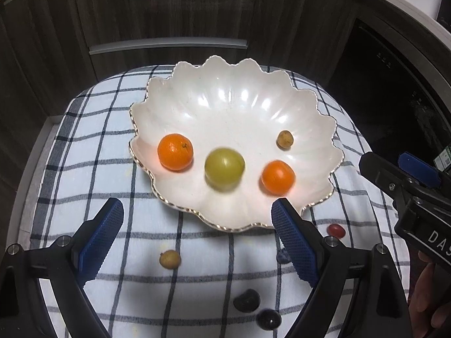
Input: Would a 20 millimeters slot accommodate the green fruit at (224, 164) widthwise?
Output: no
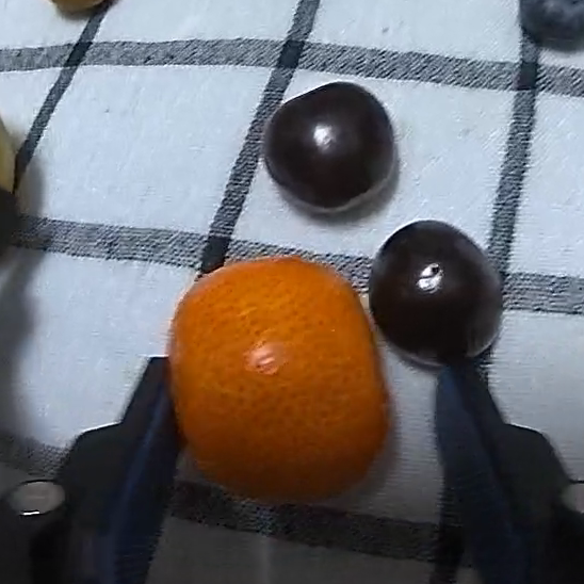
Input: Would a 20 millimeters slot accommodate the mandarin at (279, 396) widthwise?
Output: no
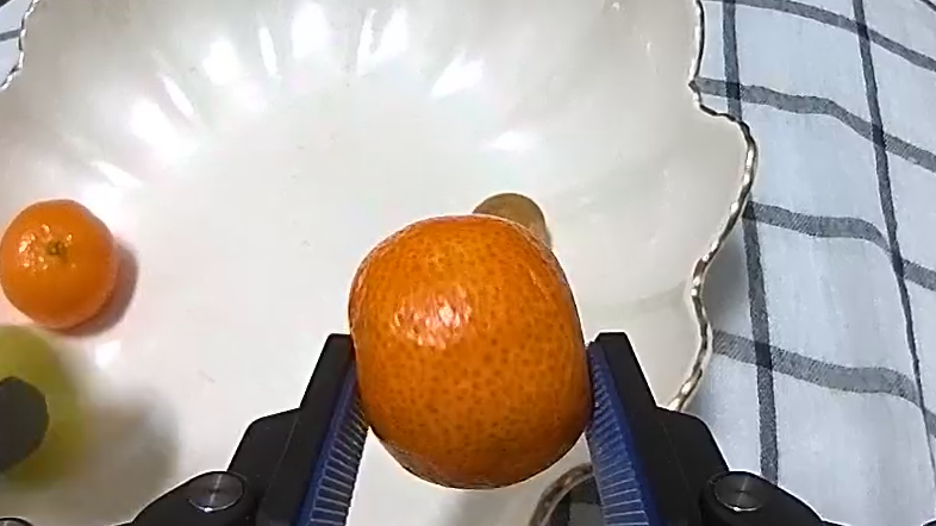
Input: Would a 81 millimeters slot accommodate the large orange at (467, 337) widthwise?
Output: yes
